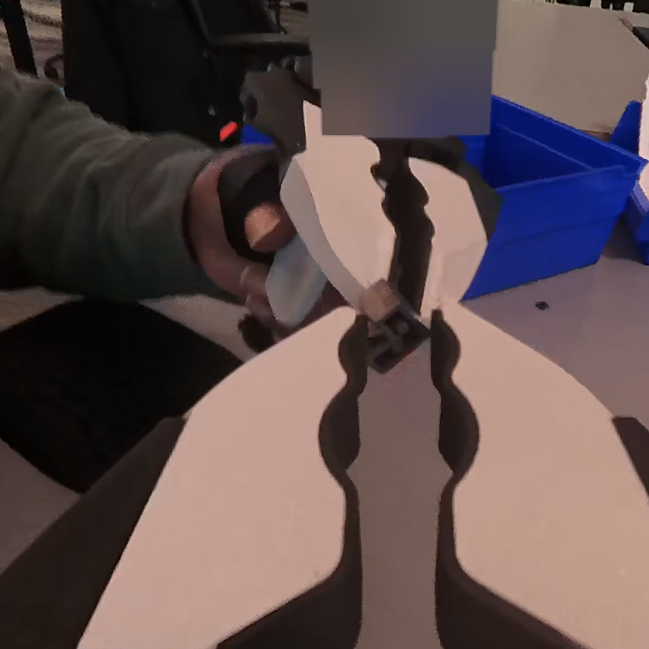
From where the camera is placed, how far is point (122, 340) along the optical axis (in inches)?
16.80

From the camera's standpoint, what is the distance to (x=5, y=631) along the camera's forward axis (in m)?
0.07

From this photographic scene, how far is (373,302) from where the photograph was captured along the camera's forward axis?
14.8 cm

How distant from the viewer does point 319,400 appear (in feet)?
0.33

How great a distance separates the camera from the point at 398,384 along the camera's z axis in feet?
1.38

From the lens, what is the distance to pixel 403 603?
286 mm

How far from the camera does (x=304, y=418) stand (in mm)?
95

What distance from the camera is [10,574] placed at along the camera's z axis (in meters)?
0.07

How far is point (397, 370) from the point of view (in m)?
0.43

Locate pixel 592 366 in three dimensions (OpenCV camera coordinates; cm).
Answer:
(20.2, 3.1, 44.1)

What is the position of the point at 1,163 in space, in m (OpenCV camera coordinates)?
(-0.179, -0.090, 0.388)
